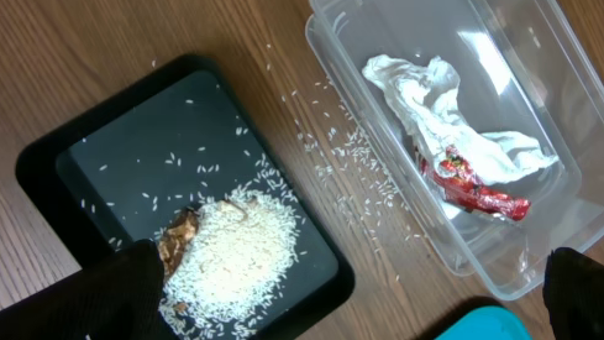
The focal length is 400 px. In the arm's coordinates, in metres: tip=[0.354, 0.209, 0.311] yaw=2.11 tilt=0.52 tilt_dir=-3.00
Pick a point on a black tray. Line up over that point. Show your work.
Black tray: pixel (177, 114)
Going straight down, the gripper lands at: (286, 160)
Error right in the image ~ -0.104 m
Error up in the image ~ 0.044 m
Image right, in the arm's axes = (cos(yaw), sin(yaw)) = (cos(2.11), sin(2.11)) = (-0.513, 0.858)
Image up, in the arm's axes = (-sin(yaw), cos(yaw)) = (-0.858, -0.513)
Move = error right * image right + error up * image up = -0.104 * (-0.513, 0.858) + 0.044 * (-0.858, -0.513) = (0.016, -0.112) m
New position = tip + move = (0.354, 0.209) + (0.016, -0.112) = (0.370, 0.097) m
Distance to move = sqrt(0.016**2 + (-0.112)**2) = 0.113 m
Lined up before the move (within 0.02 m)? 0.113 >= 0.02, so no
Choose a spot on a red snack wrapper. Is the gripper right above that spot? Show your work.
Red snack wrapper: pixel (468, 193)
Going straight down, the gripper lands at: (286, 160)
Error right in the image ~ 0.177 m
Error up in the image ~ -0.033 m
Image right, in the arm's axes = (cos(yaw), sin(yaw)) = (cos(2.11), sin(2.11)) = (-0.513, 0.858)
Image up, in the arm's axes = (-sin(yaw), cos(yaw)) = (-0.858, -0.513)
Move = error right * image right + error up * image up = 0.177 * (-0.513, 0.858) + (-0.033) * (-0.858, -0.513) = (-0.062, 0.169) m
New position = tip + move = (0.354, 0.209) + (-0.062, 0.169) = (0.292, 0.378) m
Distance to move = sqrt((-0.062)**2 + 0.169**2) = 0.180 m
Lined up (within 0.02 m)? 0.180 >= 0.02, so no
